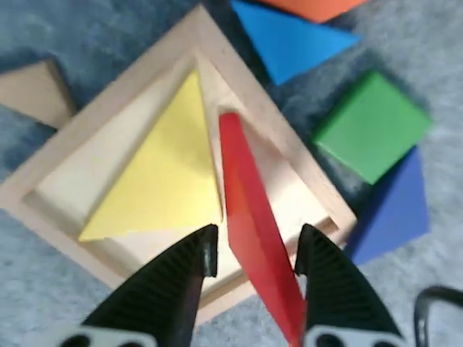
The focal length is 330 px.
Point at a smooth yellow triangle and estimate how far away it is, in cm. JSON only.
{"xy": [163, 174], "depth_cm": 14.2}
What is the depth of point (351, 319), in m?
0.080
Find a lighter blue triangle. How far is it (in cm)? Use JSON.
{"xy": [290, 39], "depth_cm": 11.6}
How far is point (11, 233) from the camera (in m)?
0.169
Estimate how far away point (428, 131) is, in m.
0.140
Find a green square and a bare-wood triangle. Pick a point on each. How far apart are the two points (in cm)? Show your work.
Green square: at (372, 126), depth ≈ 12.9 cm
Bare-wood triangle: at (33, 90), depth ≈ 12.7 cm
Difference across the image ≈ 13.3 cm
Depth difference = 12.9 − 12.7 = 0.2 cm
Total distance = √(difference across the image² + depth difference²) = √(13.3² + 0.2²) = 13.3 cm
